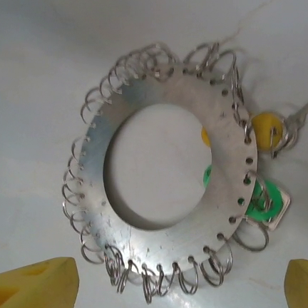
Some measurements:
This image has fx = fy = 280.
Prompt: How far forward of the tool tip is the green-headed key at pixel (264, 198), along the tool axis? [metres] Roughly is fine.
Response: I'd say 0.06 m.

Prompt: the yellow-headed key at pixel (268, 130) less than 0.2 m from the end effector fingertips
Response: Yes.

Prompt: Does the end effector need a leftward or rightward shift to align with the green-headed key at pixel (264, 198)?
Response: For the green-headed key at pixel (264, 198), it's right.

